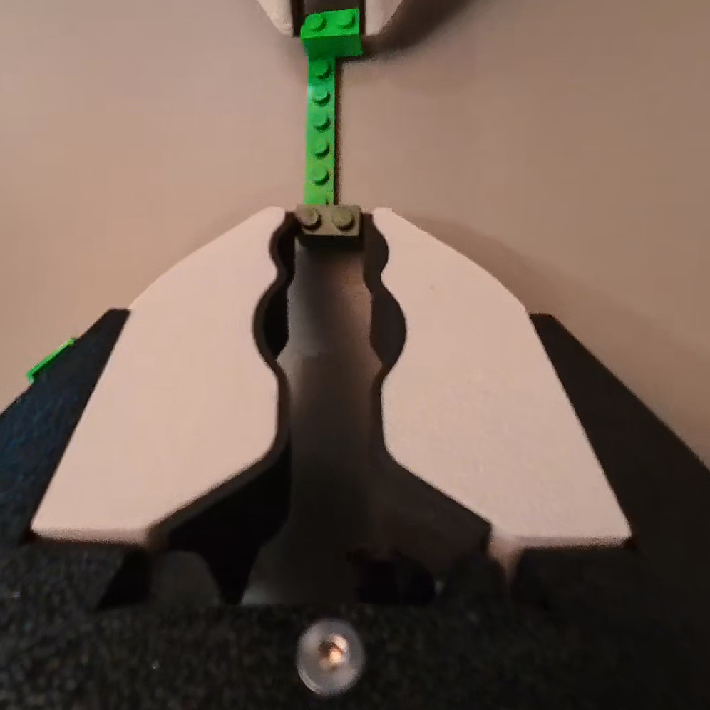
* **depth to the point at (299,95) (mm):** 153
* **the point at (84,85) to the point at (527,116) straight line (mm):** 135
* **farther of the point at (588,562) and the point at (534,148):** point at (534,148)
